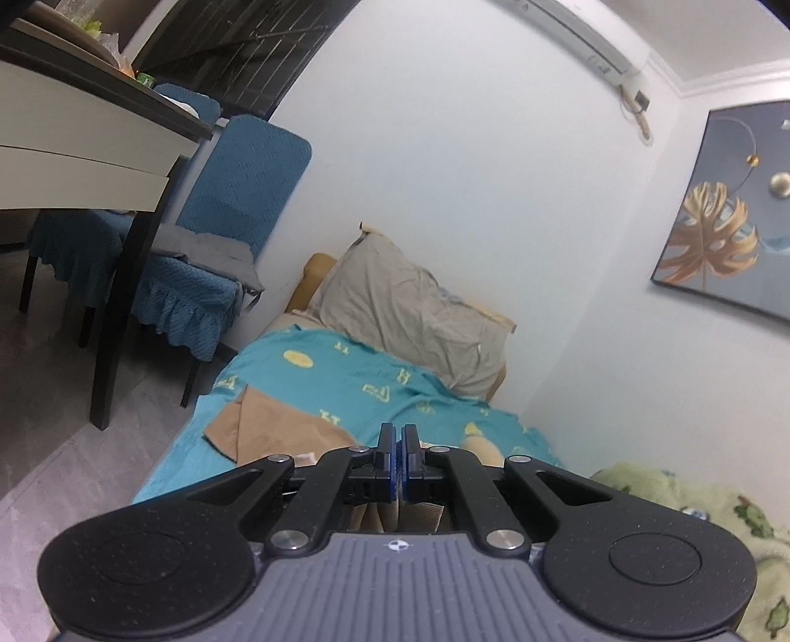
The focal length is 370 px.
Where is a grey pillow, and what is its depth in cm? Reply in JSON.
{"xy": [374, 297], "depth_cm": 111.0}
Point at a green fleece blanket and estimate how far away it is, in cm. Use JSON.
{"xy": [681, 496], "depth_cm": 46.0}
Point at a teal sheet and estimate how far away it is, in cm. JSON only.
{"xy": [322, 373], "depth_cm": 76.4}
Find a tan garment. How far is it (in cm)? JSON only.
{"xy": [256, 426], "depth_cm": 45.5}
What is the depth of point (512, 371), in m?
1.480
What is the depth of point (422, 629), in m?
0.039
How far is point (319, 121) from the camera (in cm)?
114.2
